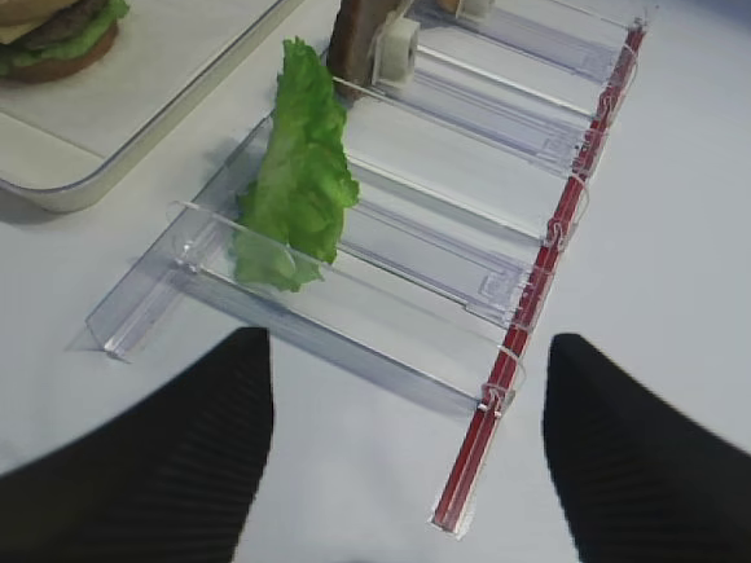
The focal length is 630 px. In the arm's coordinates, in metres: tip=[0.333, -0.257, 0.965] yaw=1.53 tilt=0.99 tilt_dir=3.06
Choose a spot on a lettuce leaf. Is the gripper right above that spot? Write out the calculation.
Lettuce leaf: pixel (301, 194)
Going straight down, the gripper lands at: (386, 529)
Offset right in the image ≈ -0.043 m
Offset up in the image ≈ 0.123 m
Image right, in the arm's axes = (cos(yaw), sin(yaw)) = (cos(1.53), sin(1.53)) = (0.041, 0.999)
Image up, in the arm's axes = (-sin(yaw), cos(yaw)) = (-0.999, 0.041)
Move = offset right × image right + offset up × image up = -0.043 × (0.041, 0.999) + 0.123 × (-0.999, 0.041) = (-0.125, -0.038) m
New position = tip + move = (0.333, -0.257) + (-0.125, -0.038) = (0.208, -0.295) m
Length of the move = √((-0.125)² + (-0.038)²) = 0.131 m
Lined up (within 0.02 m)? 0.131 ≥ 0.02, so no
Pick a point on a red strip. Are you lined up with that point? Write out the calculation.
Red strip: pixel (459, 488)
Going straight down, the gripper lands at: (386, 529)
Offset right in the image ≈ 0.031 m
Offset up in the image ≈ 0.016 m
Image right, in the arm's axes = (cos(yaw), sin(yaw)) = (cos(1.53), sin(1.53)) = (0.041, 0.999)
Image up, in the arm's axes = (-sin(yaw), cos(yaw)) = (-0.999, 0.041)
Move = offset right × image right + offset up × image up = 0.031 × (0.041, 0.999) + 0.016 × (-0.999, 0.041) = (-0.015, 0.032) m
New position = tip + move = (0.333, -0.257) + (-0.015, 0.032) = (0.318, -0.225) m
Length of the move = √((-0.015)² + 0.032²) = 0.035 m
Lined up (within 0.02 m)? 0.035 ≥ 0.02, so no
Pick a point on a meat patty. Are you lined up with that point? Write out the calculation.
Meat patty: pixel (67, 22)
Going straight down, the gripper lands at: (386, 529)
Offset right in the image ≈ -0.190 m
Offset up in the image ≈ 0.255 m
Image right, in the arm's axes = (cos(yaw), sin(yaw)) = (cos(1.53), sin(1.53)) = (0.041, 0.999)
Image up, in the arm's axes = (-sin(yaw), cos(yaw)) = (-0.999, 0.041)
Move = offset right × image right + offset up × image up = -0.190 × (0.041, 0.999) + 0.255 × (-0.999, 0.041) = (-0.263, -0.179) m
New position = tip + move = (0.333, -0.257) + (-0.263, -0.179) = (0.070, -0.436) m
Length of the move = √((-0.263)² + (-0.179)²) = 0.318 m
Lined up (within 0.02 m)? 0.318 ≥ 0.02, so no
